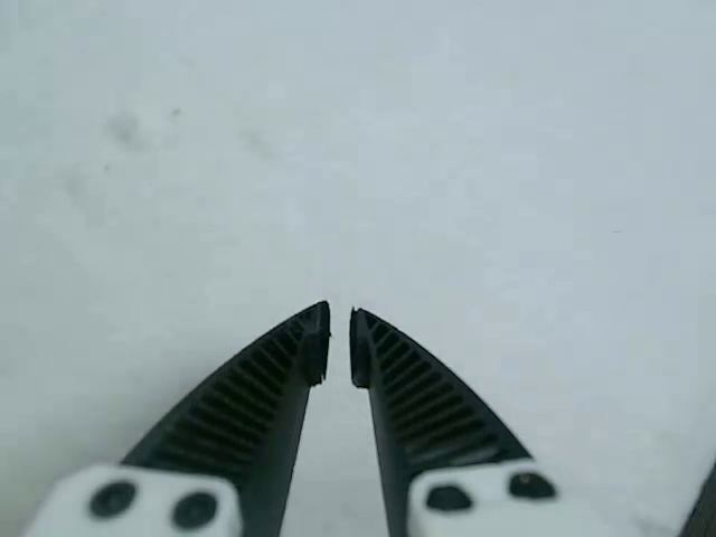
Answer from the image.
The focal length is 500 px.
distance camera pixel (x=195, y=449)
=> 8.7 cm.
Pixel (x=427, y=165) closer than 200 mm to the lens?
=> No.
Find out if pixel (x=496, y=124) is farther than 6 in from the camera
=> Yes.
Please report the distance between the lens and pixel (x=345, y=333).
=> 22.1 cm.
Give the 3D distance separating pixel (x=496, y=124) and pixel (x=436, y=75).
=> 3.8 cm.
